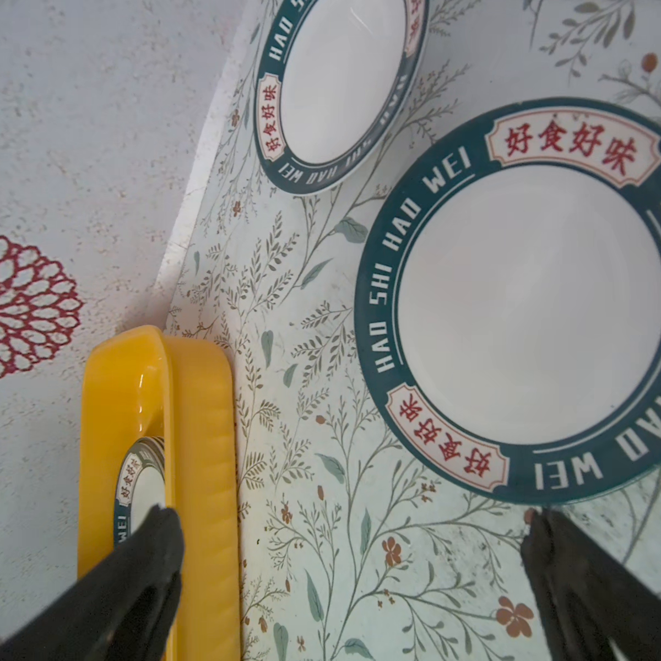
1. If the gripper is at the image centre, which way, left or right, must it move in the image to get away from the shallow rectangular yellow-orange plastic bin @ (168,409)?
Right
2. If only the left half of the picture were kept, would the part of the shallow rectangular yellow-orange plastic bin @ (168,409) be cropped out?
No
